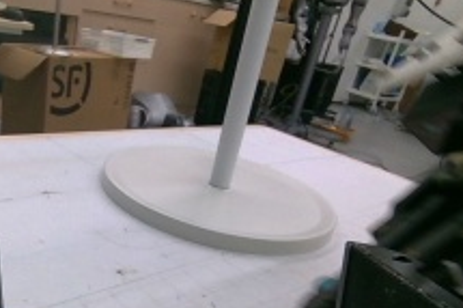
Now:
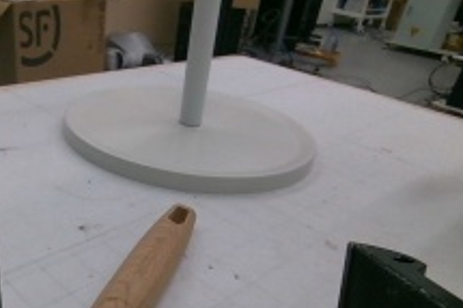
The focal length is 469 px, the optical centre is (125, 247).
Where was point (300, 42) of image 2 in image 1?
[316, 116]
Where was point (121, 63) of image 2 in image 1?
[144, 120]
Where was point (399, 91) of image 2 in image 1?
[410, 171]
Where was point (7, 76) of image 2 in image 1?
[36, 122]
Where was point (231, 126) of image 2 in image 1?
[257, 191]
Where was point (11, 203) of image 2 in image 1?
[55, 243]
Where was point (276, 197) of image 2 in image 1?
[298, 261]
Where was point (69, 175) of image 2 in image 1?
[107, 222]
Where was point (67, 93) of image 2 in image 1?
[105, 146]
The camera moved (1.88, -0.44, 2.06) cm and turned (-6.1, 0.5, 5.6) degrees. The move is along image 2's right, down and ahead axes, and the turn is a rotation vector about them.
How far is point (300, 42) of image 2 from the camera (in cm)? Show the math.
Same point in image 1: (316, 116)
Lens distortion: small
Corrected for the turn = (316, 116) rotated by (6.1, -0.5, -5.6) degrees = (302, 42)
Shift in x = 302 − 300 = 2 px, too small to triangulate
Estimated depth ≈ 353.0 cm
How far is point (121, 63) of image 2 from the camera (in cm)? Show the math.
Same point in image 1: (144, 120)
Lens distortion: small
Corrected for the turn = (144, 120) rotated by (6.1, -0.5, -5.6) degrees = (125, 64)
Shift in x = 125 − 121 = 4 px, too small to triangulate
Estimated depth ≈ 243.2 cm
